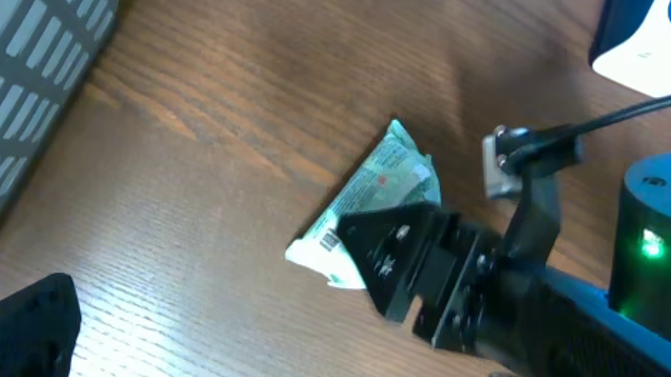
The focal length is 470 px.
Is the gripper's aim off the packet at pixel 386,179 by no more than 5cm?
[A] Yes [B] No

B

